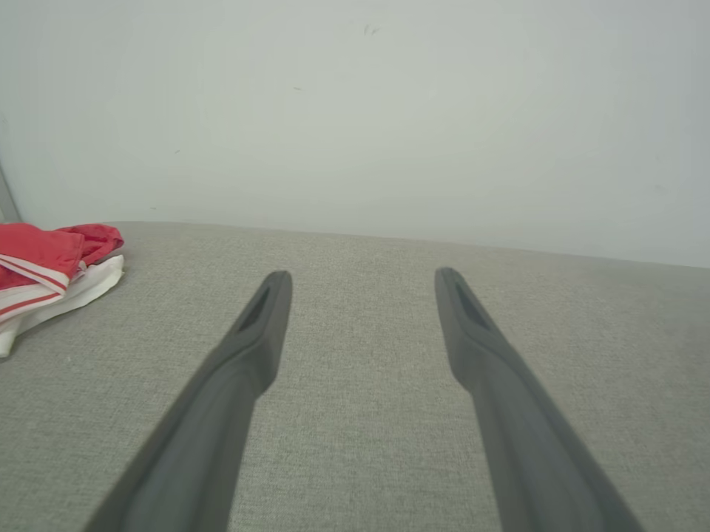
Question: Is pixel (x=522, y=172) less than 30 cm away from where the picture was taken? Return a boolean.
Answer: false

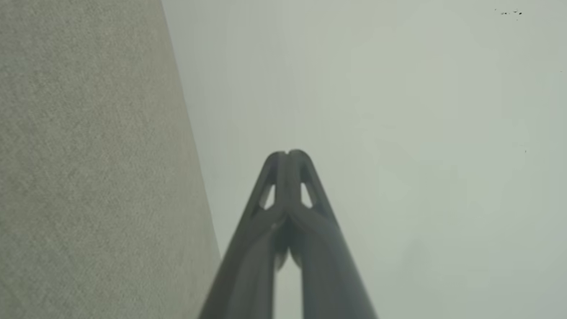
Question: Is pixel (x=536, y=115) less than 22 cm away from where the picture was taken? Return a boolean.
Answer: false

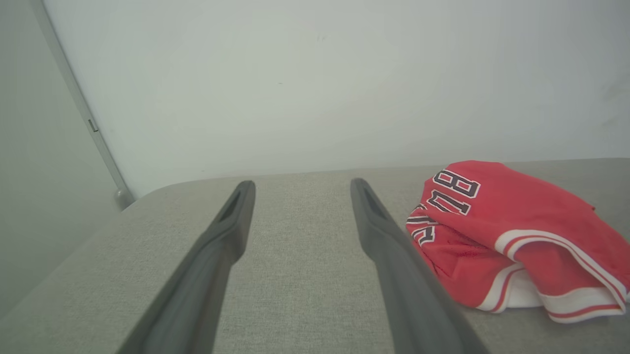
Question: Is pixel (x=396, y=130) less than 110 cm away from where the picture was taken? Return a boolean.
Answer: true

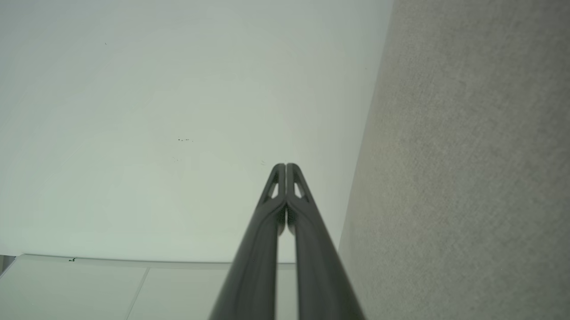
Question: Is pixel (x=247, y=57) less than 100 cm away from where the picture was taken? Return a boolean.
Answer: true

